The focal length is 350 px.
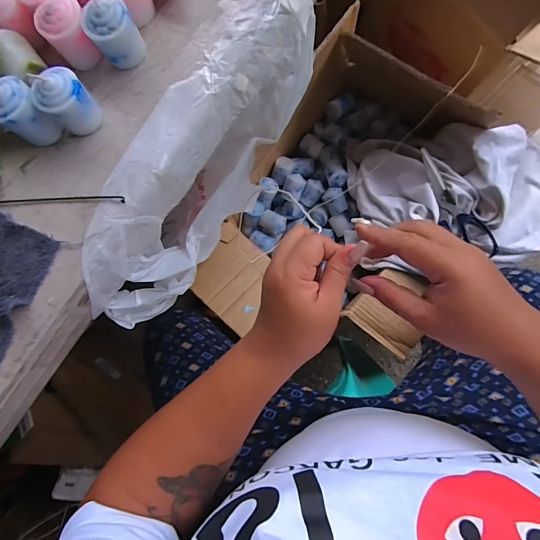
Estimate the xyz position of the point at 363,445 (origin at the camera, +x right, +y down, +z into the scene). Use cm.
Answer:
(7.9, 15.0, 29.9)

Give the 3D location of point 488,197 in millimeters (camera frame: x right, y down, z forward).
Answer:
(308, -103, 503)

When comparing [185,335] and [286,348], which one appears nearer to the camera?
[286,348]

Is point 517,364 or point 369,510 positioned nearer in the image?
point 369,510

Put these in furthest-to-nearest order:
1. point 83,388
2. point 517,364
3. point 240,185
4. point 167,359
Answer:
point 83,388
point 167,359
point 240,185
point 517,364

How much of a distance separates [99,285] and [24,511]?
2.397 ft

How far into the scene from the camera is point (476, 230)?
0.52 meters

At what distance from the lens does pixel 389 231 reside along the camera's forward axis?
0.26 meters

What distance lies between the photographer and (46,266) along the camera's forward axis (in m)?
0.28

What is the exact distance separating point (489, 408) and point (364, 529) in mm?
264

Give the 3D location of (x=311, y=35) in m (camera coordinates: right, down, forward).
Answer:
(0.039, -0.224, 0.335)

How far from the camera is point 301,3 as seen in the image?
0.31 meters

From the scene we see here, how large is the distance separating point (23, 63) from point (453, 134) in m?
0.56

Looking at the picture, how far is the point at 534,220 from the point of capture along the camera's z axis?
0.53m

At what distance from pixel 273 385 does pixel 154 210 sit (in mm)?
182

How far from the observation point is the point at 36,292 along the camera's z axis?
28.4 centimetres

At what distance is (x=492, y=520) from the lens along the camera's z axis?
17.6cm

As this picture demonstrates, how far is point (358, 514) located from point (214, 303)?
38.8 cm

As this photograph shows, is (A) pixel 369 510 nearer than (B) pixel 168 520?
Yes

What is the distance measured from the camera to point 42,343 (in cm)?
28.4

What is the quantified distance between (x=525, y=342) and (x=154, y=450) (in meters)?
0.28

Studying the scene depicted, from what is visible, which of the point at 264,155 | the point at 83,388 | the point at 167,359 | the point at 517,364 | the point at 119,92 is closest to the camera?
the point at 517,364

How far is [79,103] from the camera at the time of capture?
0.27m
